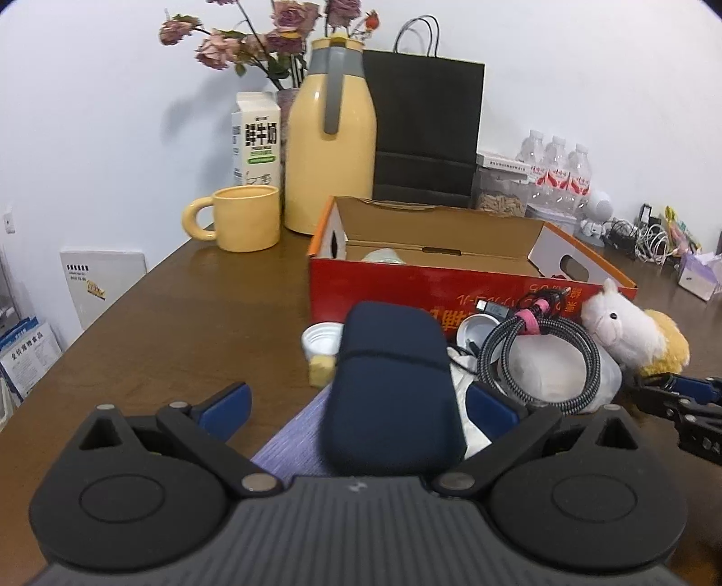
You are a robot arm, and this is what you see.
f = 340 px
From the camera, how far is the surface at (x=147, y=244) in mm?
803 mm.

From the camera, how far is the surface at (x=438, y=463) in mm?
137 mm.

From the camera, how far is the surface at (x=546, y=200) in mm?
646 mm.

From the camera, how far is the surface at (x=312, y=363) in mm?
221 mm.

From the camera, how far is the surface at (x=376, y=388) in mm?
168 mm.

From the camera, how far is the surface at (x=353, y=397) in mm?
160 mm.

